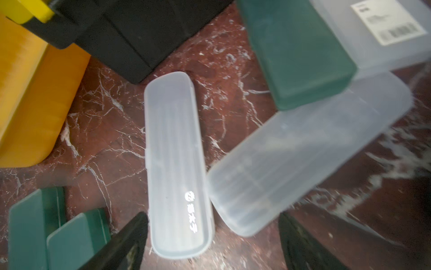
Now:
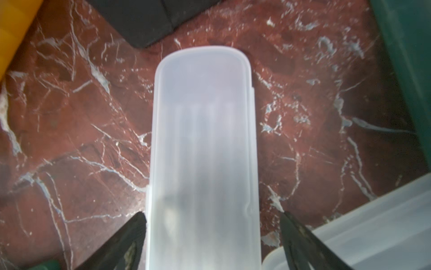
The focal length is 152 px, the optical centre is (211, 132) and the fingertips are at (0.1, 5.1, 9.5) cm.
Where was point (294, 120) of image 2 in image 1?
[219, 99]
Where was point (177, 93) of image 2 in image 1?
[156, 101]
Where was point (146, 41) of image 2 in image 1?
[139, 79]
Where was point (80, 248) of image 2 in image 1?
[114, 197]
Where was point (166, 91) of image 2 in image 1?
[150, 101]
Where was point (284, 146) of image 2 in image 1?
[215, 114]
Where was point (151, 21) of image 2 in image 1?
[139, 69]
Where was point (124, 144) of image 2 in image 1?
[133, 135]
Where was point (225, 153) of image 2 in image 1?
[184, 126]
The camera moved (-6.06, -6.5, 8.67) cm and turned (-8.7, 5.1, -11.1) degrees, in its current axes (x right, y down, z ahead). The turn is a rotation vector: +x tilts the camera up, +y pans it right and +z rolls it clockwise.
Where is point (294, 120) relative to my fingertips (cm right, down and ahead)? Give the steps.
Match in image 1: (219, 99)
Lens distortion: small
Corrected for the turn = (219, 99) rotated by (8.7, -5.1, 11.1) degrees = (214, 75)
Shift in x = 214 - 294 = -80 px
Pixels from centre = 214 - 211 = 3 px
Depth = (focal length × move right - pixels from centre × move ahead) / shift = (152 × (-6.06) - 3 × 8.67) / (-80) = (-921.12 - 26.01) / (-80) = -947.13 / (-80) = 11.8 cm
Right of the camera = (x - centre x) × depth / focal length = (294 - 211) × 11.8 / 152 = 6.4 cm
Down from the camera = (y - centre y) × depth / focal length = (120 - 132) × 11.8 / 152 = -0.9 cm
From the fingertips = (right, down, depth) - fingertips = (6.4, -0.9, 11.8) - (0.1, 5.1, 9.5) = (6.3, -6.0, 2.3) cm
Between the fingers? no
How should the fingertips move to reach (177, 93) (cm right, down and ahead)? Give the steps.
Match in image 1: (156, 101)
Lens distortion: small
Corrected for the turn = (156, 101) rotated by (8.7, -5.1, 11.1) degrees = (147, 62)
Shift in y = 62 - 93 = -31 px
Pixels from centre = 62 - 132 = -70 px
Depth = (focal length × move down - pixels from centre × move ahead) / shift = (152 × (-6.5) - (-70) × 8.67) / (-31) = (-988 - (-606.9)) / (-31) = -381.1 / (-31) = 12.3 cm
Right of the camera ≈ -2.8 cm
Down from the camera ≈ -3.0 cm
From the fingertips = (right, down, depth) - fingertips = (-2.8, -3.0, 12.3) - (0.1, 5.1, 9.5) = (-2.9, -8.1, 2.8) cm
Between the fingers? no
